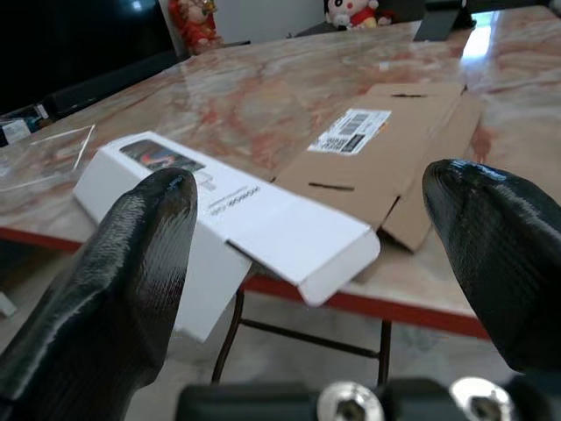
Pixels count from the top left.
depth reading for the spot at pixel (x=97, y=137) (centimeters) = 57
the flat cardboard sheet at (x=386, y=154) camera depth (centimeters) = 28
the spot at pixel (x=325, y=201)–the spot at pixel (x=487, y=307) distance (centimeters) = 17
